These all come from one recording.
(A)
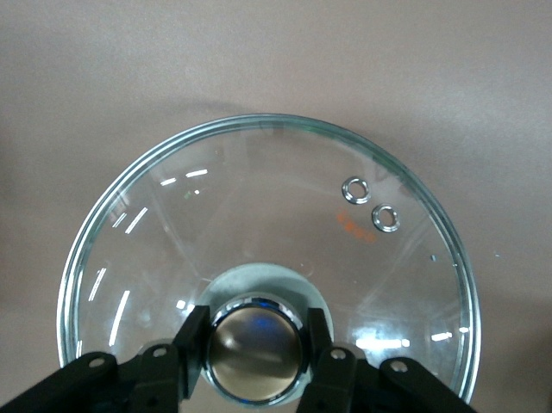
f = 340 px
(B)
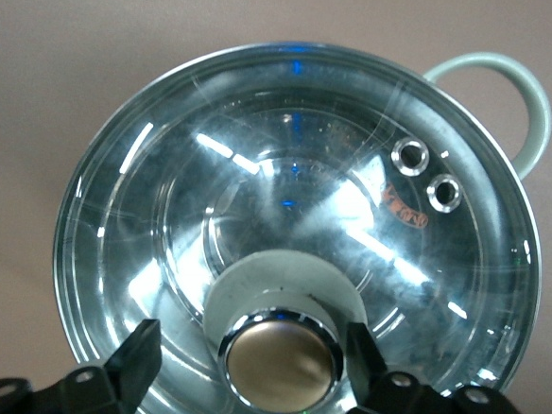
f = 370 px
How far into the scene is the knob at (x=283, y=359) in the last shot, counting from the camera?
It's 12.4 cm away.
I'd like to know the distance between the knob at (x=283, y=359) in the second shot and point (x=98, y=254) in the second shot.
12.7 cm or so.
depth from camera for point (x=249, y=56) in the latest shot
It's roughly 15.9 cm from the lens.
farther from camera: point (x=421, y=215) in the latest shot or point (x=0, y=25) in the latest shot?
Point (x=0, y=25) in the latest shot, I'd say.
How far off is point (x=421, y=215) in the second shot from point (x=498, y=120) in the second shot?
Roughly 14.1 cm in a straight line.
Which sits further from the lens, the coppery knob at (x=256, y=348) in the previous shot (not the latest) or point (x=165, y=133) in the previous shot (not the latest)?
Point (x=165, y=133) in the previous shot (not the latest) is deeper.
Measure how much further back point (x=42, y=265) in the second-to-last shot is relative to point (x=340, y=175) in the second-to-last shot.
Point (x=42, y=265) in the second-to-last shot sits 7.9 cm further back.
